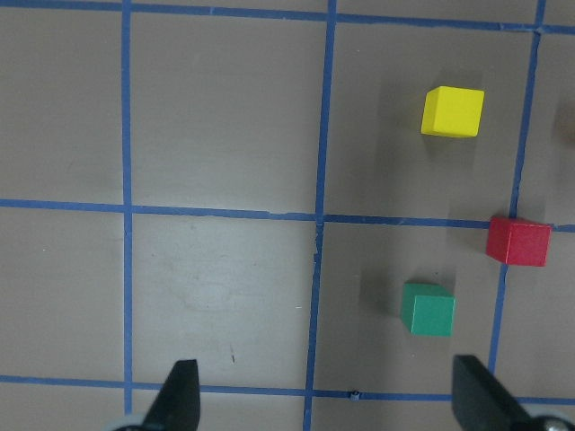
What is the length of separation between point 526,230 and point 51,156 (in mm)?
566

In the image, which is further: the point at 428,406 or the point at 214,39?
the point at 428,406

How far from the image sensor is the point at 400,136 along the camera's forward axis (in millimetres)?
505

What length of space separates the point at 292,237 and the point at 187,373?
39.1 cm

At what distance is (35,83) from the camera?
1.616ft

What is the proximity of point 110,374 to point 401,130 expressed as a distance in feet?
1.598

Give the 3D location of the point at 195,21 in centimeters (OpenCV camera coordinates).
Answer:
(-11.0, -22.8, 48.4)

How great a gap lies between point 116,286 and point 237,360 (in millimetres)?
182

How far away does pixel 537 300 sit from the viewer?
537mm

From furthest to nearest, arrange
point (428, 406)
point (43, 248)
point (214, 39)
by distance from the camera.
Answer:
point (428, 406)
point (43, 248)
point (214, 39)

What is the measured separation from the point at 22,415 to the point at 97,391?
0.109 meters

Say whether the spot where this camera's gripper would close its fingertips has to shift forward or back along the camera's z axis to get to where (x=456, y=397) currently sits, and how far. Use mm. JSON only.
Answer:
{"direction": "back", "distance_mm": 19}

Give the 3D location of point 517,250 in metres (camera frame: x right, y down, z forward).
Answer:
(0.260, 0.039, 0.476)

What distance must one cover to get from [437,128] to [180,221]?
0.322m

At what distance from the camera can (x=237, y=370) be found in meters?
0.548

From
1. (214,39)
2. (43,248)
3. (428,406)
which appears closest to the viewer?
(214,39)

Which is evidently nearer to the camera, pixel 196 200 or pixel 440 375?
pixel 196 200

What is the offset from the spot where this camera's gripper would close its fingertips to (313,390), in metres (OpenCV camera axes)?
(0.018, 0.172, 0.392)

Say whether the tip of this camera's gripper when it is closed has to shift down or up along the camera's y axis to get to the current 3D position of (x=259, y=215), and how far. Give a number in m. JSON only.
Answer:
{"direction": "up", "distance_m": 0.059}

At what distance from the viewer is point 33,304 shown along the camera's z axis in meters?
0.533

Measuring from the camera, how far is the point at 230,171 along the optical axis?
510 mm

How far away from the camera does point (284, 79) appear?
0.494 meters

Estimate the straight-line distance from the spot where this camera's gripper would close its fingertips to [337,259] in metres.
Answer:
0.370

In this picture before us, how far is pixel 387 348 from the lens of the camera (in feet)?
1.788

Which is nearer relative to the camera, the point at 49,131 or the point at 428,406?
the point at 49,131

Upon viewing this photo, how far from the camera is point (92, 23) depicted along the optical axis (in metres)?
0.483

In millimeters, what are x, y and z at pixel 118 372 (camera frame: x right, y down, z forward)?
(-226, 204, 547)
